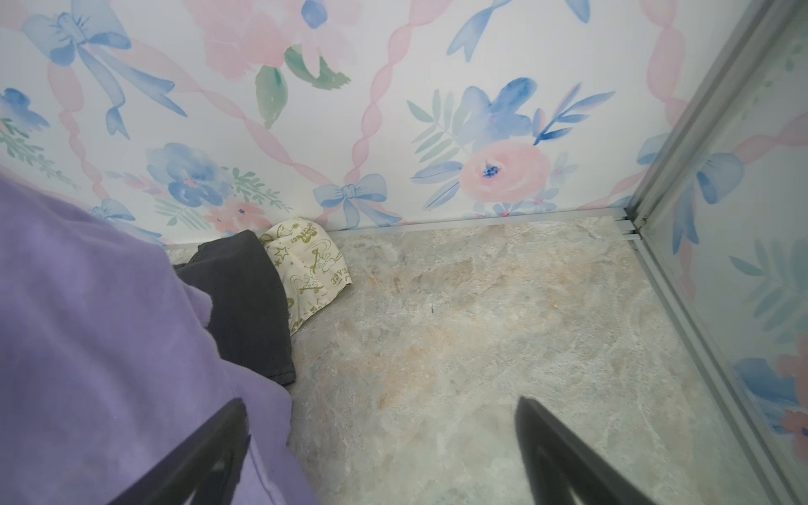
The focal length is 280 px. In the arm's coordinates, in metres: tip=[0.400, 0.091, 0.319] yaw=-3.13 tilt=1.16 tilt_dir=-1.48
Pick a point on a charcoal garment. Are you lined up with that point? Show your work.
Charcoal garment: pixel (231, 269)
Spot straight below the gripper: (430, 474)
Gap right in the image ≈ -0.286 m
Gap up in the image ≈ 0.252 m
Image right, in the arm's axes = (cos(yaw), sin(yaw)) = (cos(-3.13), sin(-3.13)) = (-1.000, -0.012)
Image up, in the arm's axes = (-sin(yaw), cos(yaw)) = (0.012, -1.000)
Move = gap right × image right + gap up × image up = -0.286 × (-1.000, -0.012) + 0.252 × (0.012, -1.000) = (0.289, -0.249) m
New position = tip + move = (0.400, 0.091) + (0.289, -0.249) = (0.689, -0.158) m
Distance to move = √(0.289² + (-0.249)²) = 0.381 m
Lined up (within 0.02 m)? 0.381 ≥ 0.02, so no
